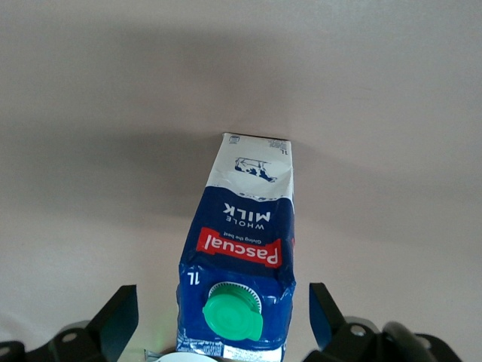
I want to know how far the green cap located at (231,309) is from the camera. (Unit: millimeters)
157 millimeters
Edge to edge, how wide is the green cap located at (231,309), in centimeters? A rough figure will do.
3 centimeters
